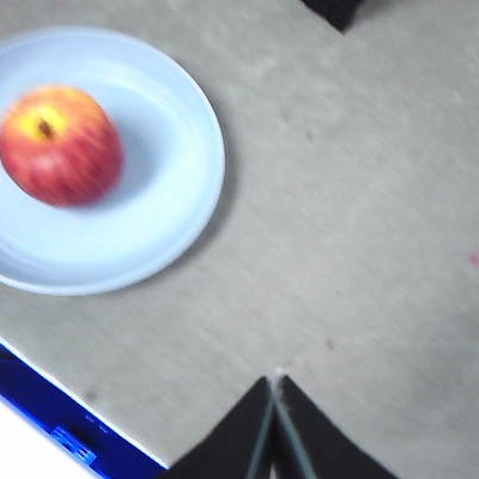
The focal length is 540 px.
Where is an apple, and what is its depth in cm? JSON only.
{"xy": [60, 150], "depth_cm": 31.8}
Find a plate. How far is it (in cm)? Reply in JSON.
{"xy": [34, 246], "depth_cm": 36.8}
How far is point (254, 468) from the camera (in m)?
0.090
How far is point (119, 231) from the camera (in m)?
0.381
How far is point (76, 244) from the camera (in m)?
0.374
